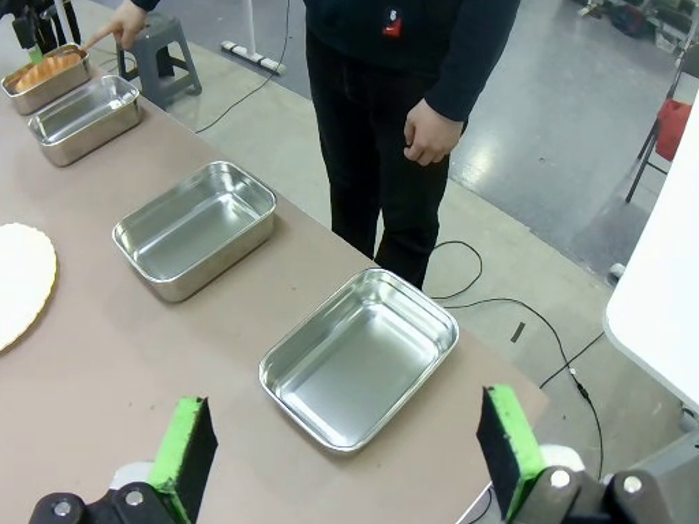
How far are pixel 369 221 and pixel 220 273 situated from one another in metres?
0.759

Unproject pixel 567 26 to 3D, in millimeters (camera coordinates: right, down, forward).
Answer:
(1609, -1711, 3088)

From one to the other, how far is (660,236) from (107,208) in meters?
0.837

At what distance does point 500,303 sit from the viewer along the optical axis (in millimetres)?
1613

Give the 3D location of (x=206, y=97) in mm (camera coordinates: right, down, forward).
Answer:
(-726, -850, 2373)

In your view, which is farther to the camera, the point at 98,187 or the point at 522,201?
the point at 522,201

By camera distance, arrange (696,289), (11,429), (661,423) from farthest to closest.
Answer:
(661,423) → (696,289) → (11,429)

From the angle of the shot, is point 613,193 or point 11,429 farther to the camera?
point 613,193

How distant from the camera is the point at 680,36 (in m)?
3.113

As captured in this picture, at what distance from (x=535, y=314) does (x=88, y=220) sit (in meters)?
1.406

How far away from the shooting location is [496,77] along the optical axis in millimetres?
2539

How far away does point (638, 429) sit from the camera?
4.312 ft

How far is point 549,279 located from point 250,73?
1.865 metres

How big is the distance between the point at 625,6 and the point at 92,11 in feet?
13.884

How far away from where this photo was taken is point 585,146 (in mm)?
2187

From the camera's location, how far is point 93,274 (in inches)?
22.53

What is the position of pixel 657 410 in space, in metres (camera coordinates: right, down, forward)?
(1.017, 0.478, 1.353)

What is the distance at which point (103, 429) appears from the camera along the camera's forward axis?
451mm

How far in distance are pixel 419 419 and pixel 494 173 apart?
5.648 ft

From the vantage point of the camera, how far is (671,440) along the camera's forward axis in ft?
4.210

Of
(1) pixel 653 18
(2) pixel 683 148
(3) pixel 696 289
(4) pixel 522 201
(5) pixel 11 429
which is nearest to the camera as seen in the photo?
(5) pixel 11 429

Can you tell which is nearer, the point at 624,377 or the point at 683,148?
the point at 683,148

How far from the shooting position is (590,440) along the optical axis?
129.8 centimetres
